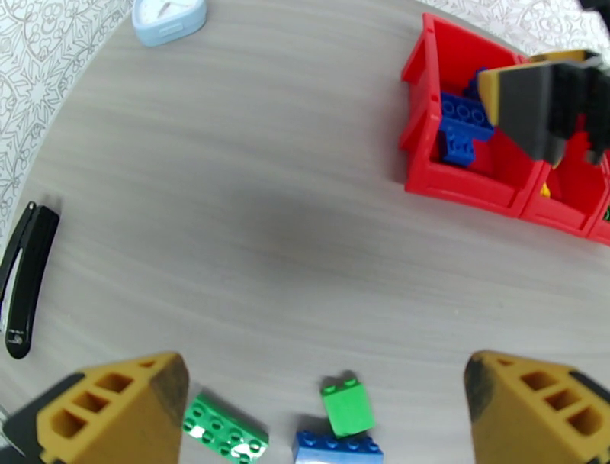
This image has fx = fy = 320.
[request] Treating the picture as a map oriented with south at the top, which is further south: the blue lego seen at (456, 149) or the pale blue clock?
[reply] the pale blue clock
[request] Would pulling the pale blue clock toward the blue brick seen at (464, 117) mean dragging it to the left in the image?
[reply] no
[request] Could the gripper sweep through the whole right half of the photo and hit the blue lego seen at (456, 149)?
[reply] yes
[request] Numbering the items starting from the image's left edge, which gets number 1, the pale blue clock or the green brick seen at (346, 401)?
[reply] the pale blue clock
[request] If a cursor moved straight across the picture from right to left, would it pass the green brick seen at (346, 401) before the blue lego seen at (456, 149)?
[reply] no
